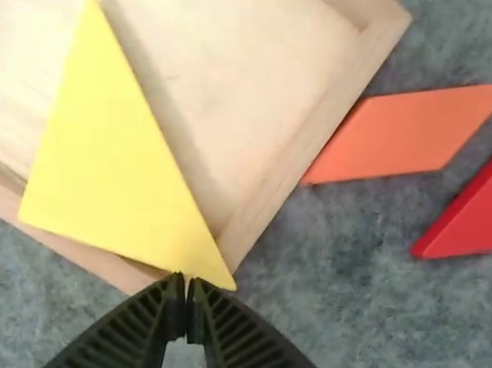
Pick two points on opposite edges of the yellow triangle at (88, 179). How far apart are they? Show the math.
Real span ≈ 4.9 cm
Edges: (18, 214), (166, 142)
Apparent span = √((166 - 18)² + (214 - 142)²) = 165 px
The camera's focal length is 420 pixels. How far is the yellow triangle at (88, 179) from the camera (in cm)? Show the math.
Distance = focal length × real span / apparent span = 420 × 4.9 / 165 = 12.5 cm
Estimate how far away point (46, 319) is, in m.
0.148
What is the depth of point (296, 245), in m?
0.148
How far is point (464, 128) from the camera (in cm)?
13.4
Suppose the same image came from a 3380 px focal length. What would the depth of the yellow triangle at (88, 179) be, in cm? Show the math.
Distance = focal length × real span / apparent span = 3380 × 4.9 / 165 = 100.4 cm
